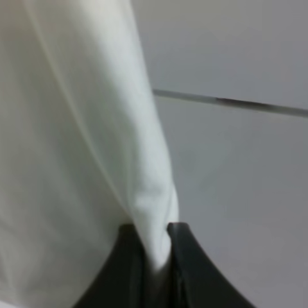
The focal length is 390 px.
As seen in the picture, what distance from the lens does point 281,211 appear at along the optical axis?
348 millimetres

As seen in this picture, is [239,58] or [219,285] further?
[239,58]

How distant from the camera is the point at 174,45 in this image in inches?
16.16

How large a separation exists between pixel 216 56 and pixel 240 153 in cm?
9.9

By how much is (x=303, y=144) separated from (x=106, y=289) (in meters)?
0.299

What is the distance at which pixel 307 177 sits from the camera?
0.340 meters

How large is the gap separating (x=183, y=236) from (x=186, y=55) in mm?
322

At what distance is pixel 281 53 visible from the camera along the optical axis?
359 millimetres

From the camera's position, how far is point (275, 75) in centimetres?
36.1

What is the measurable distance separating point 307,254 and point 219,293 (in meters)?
0.283

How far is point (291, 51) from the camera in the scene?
355 millimetres

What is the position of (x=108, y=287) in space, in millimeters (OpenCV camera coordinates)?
(-10, 29, 84)

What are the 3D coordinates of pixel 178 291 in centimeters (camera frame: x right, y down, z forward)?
(0.6, 3.4, 9.5)

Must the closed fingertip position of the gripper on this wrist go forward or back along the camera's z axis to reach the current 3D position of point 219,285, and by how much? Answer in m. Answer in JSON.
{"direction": "back", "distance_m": 0.034}

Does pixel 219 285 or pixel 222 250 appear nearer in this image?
pixel 219 285

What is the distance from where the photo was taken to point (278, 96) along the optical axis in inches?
14.15

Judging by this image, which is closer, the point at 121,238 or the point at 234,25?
the point at 121,238

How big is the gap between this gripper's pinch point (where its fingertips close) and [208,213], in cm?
26.9

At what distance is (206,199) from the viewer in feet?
1.260

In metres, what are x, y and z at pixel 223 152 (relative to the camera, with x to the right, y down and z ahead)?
(0.068, -0.002, 0.380)

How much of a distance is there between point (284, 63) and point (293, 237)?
6.07 inches

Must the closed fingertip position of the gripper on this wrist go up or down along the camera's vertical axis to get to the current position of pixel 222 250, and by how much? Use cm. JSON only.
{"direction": "down", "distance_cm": 6.0}

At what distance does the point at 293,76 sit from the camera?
35.3 cm

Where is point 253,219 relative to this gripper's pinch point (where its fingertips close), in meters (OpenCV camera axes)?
(0.092, 0.028, 0.240)
